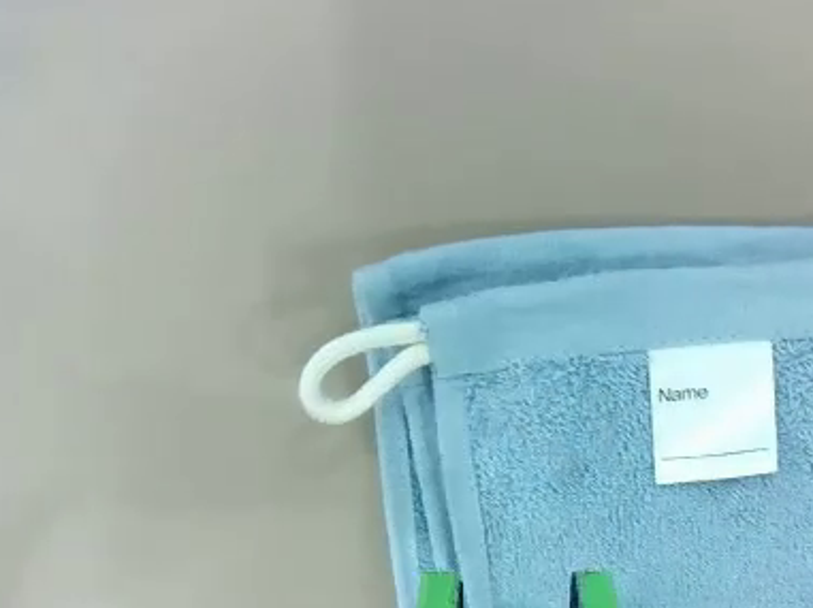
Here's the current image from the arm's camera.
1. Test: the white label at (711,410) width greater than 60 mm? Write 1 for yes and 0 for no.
0
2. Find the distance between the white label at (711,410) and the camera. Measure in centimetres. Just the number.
18.3
